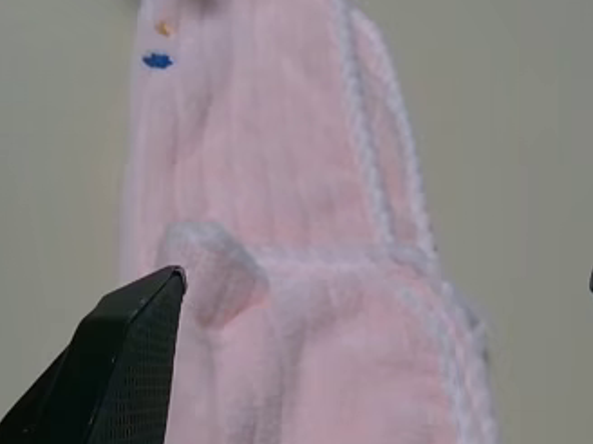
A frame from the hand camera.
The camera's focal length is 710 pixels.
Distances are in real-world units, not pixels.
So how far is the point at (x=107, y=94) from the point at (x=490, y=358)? 19.8 cm
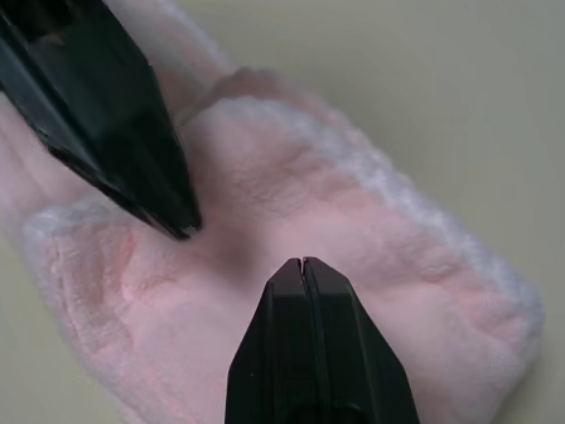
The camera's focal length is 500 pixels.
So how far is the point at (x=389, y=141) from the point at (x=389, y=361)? 14.4 cm
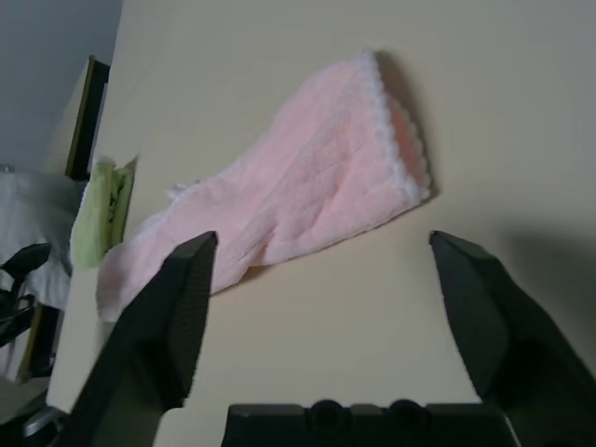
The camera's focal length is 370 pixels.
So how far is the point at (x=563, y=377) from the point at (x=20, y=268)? 51.0 cm
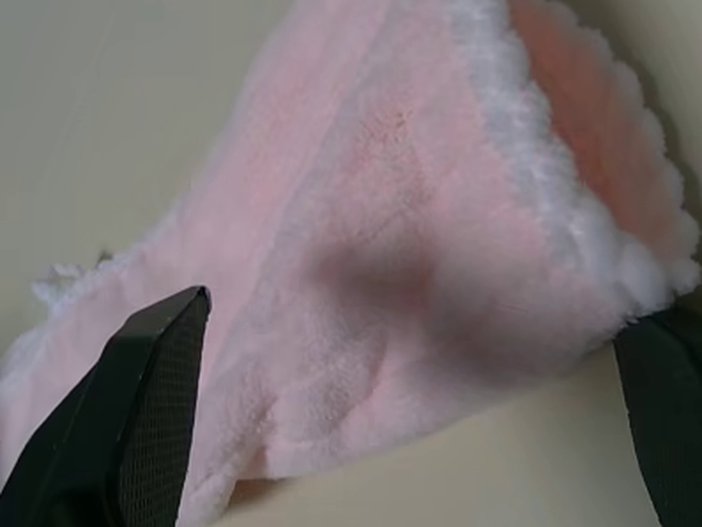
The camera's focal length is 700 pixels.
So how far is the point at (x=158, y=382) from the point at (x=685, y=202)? 9.5 cm
